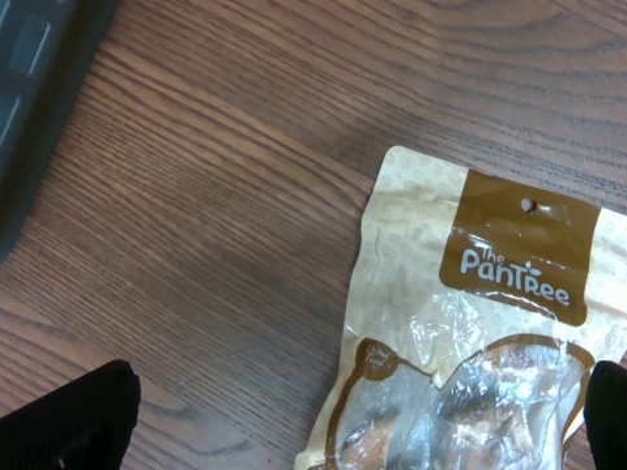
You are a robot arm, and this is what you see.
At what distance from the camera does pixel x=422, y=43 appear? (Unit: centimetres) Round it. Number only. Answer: 22
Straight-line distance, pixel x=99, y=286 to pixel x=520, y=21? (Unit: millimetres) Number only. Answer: 274
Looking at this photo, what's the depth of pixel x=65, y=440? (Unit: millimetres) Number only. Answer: 73
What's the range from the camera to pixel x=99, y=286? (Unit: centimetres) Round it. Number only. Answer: 26
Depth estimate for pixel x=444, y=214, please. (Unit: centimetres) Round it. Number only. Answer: 20
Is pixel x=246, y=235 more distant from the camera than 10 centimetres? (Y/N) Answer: Y
